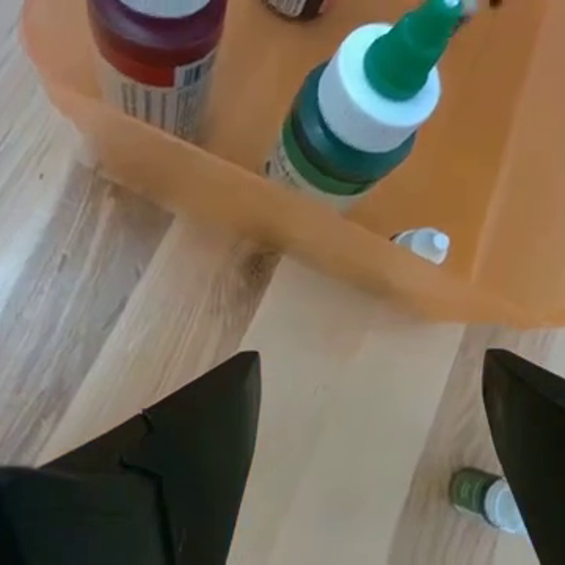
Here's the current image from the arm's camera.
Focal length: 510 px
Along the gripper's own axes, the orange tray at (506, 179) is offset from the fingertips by 7.6cm to the right, 2.0cm up and 15.7cm forward.
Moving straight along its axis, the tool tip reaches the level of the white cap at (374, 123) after 2.9cm.
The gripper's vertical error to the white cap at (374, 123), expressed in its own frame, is 5.1cm up.
